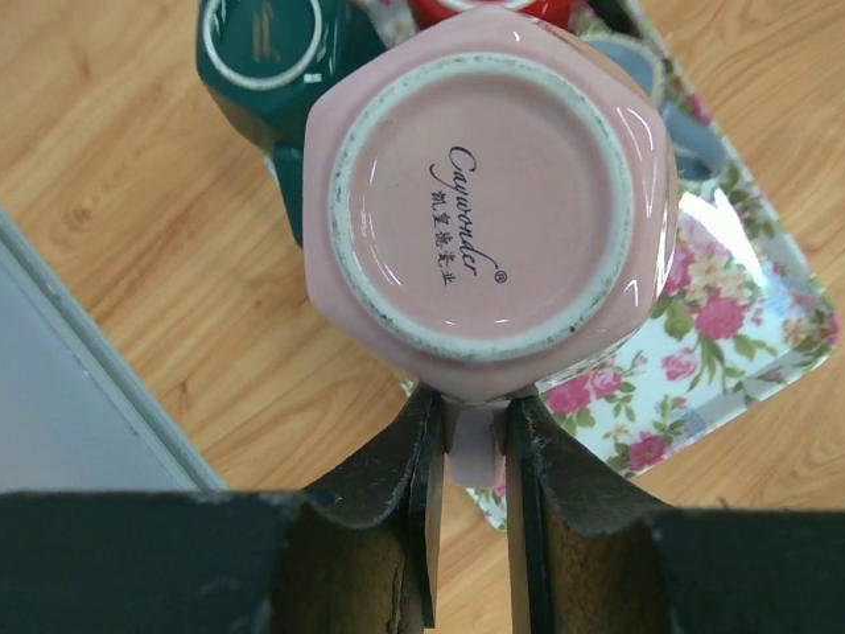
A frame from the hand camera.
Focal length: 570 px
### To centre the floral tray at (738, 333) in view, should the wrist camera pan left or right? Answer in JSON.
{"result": "right"}

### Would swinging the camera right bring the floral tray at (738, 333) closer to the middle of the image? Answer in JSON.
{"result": "yes"}

